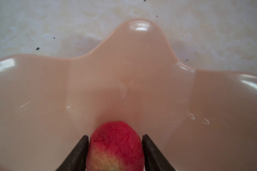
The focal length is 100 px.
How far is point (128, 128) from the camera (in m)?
0.083
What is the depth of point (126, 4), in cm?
15.1
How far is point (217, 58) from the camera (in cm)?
14.1
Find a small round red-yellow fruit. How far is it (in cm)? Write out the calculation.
Pixel: (115, 146)
Edge pixels: (89, 146), (142, 146)
Span in pixels = 142 - 89 = 53 px
Real span ≈ 4.1 cm
Distance = focal length × real span / span in pixels = 100 × 4.1 / 53 = 7.7 cm
